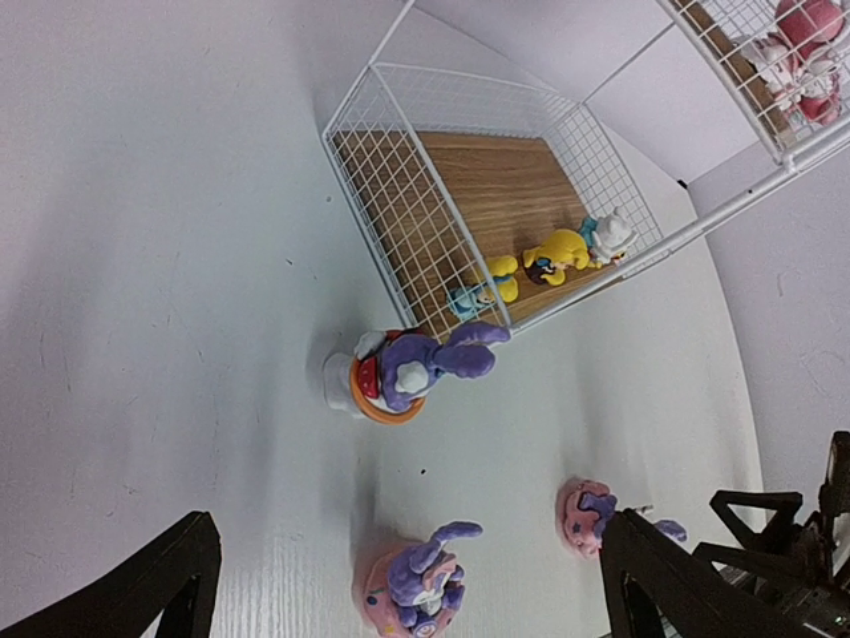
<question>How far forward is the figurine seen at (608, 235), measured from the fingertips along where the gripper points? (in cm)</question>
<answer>Around 31.3 cm.</answer>
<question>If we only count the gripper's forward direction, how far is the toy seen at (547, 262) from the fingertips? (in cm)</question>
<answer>Around 28.1 cm.</answer>
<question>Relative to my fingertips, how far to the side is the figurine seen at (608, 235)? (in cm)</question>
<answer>17.7 cm right.</answer>
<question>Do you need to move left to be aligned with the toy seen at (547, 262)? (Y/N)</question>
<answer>N.</answer>
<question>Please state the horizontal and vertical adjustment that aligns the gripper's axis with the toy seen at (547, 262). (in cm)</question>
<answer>11.0 cm right, 2.9 cm down.</answer>
